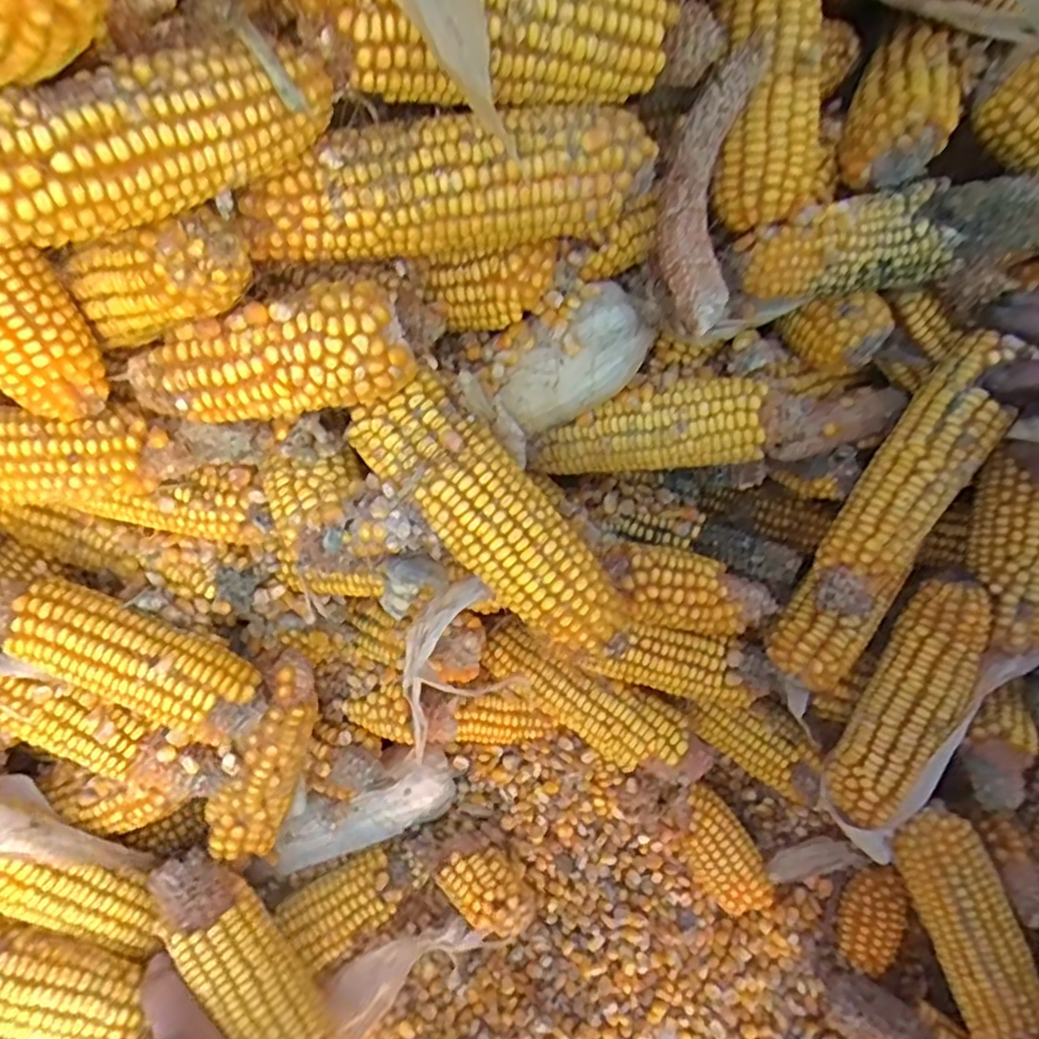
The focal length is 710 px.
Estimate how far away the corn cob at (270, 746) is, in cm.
43.7
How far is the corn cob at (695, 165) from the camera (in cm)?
33.8
